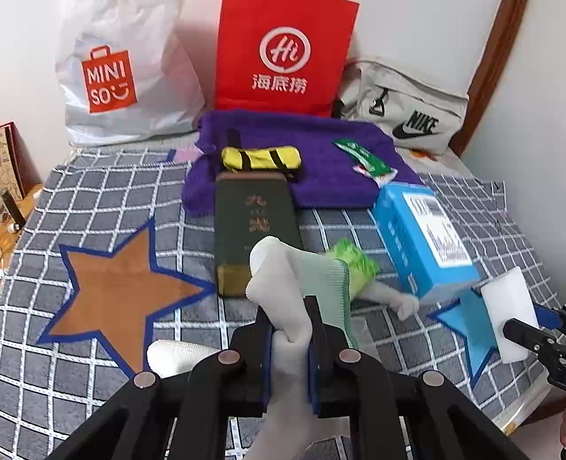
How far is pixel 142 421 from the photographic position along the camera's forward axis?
4.7 cm

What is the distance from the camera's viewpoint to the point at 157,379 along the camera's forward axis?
0.210 feet

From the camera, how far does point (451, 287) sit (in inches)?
10.14

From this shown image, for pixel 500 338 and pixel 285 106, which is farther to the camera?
pixel 285 106

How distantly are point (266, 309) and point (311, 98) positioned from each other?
46.3 centimetres

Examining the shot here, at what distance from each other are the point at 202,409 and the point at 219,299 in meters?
0.21

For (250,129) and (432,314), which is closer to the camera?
(432,314)

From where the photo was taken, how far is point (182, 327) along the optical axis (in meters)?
0.23

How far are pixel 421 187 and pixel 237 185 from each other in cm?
25.4

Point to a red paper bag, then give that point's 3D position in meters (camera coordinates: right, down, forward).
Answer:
(284,46), at (0.002, -0.306, 0.383)

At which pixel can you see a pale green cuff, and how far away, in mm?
(330,290), 162 mm

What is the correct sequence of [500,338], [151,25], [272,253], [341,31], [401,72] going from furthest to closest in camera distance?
[401,72], [341,31], [151,25], [500,338], [272,253]

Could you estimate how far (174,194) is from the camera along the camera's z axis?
1.079ft

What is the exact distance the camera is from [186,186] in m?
0.31

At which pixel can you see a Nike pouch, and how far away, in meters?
[406,109], 0.486 meters

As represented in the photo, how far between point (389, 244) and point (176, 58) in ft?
1.32

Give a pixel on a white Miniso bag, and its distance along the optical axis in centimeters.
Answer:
(127, 55), 26.5 centimeters

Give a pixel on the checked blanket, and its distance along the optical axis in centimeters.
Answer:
[91,193], 31.1 centimeters

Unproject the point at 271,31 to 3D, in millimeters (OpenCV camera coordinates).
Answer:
(-19, -323, 358)

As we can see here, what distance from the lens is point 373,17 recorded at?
17.52 inches

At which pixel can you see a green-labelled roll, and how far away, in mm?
(355,262), 281 mm

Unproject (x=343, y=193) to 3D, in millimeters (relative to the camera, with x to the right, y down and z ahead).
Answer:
(78, -47, 346)

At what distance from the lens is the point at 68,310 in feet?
0.67
